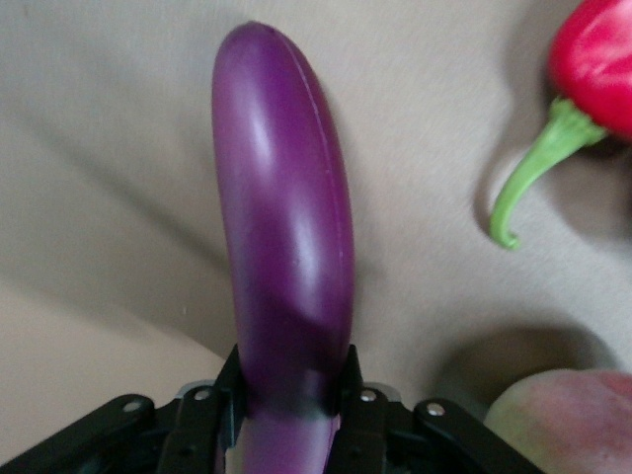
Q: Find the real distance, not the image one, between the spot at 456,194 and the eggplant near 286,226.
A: approx 6.8 centimetres
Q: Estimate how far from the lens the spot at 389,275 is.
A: 14.7 centimetres or so.
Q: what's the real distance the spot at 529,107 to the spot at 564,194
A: They're about 3.4 centimetres apart.
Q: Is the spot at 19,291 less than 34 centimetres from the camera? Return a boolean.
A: True
